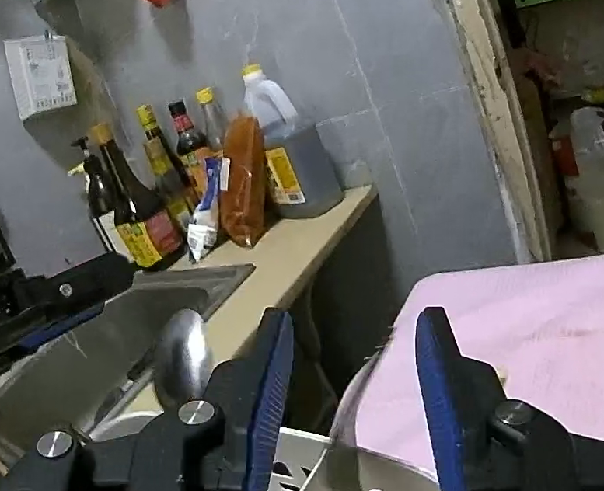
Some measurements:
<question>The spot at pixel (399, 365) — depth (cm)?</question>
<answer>36.6 centimeters</answer>
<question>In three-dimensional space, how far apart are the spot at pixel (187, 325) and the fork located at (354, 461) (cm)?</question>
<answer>10.5 centimeters</answer>
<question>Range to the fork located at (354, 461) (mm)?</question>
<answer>169 millimeters</answer>
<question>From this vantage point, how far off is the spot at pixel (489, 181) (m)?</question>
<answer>0.687 meters</answer>
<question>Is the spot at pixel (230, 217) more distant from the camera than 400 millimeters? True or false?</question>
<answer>true</answer>
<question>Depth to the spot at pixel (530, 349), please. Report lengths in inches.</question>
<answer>12.2 inches</answer>
